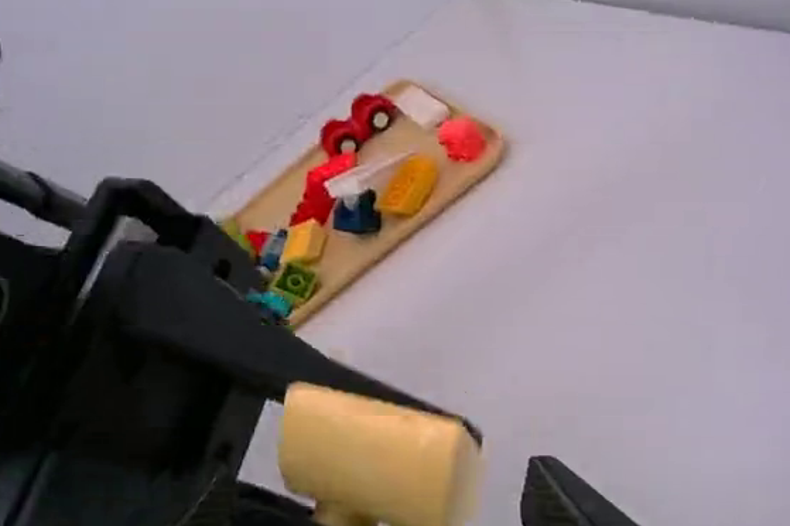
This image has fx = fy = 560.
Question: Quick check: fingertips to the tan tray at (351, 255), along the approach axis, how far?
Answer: 16.1 in

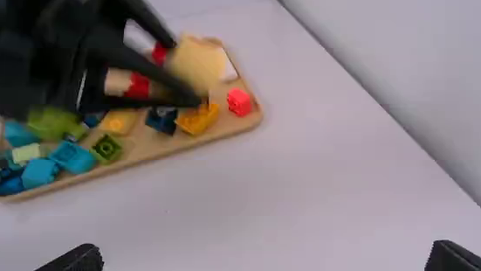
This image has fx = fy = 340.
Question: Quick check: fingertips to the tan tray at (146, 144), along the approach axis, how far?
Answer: 14.5 in

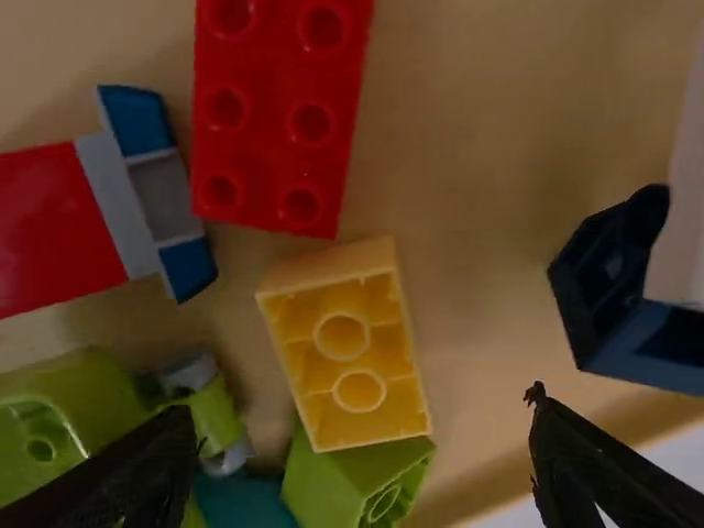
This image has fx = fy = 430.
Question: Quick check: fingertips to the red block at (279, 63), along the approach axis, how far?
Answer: 0.7 in

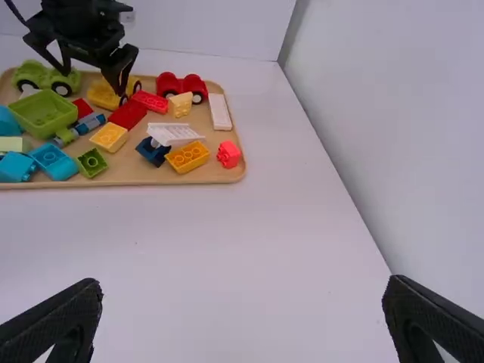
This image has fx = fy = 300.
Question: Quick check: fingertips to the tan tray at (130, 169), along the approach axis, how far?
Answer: 12.9 in

